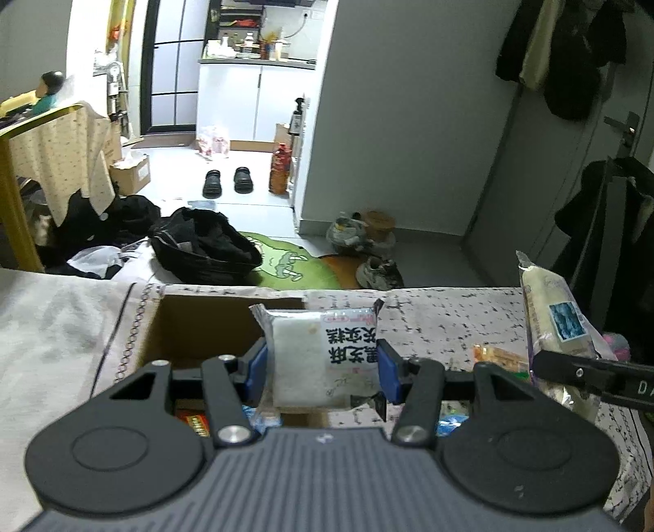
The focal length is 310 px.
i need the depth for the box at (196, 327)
approx. 297 millimeters

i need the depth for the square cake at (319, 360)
approx. 136 millimeters

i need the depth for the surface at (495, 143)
approx. 1238 millimeters

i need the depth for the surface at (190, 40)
approx. 1937 millimeters

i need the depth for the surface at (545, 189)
approx. 992 millimeters

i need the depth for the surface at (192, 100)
approx. 2318 millimeters

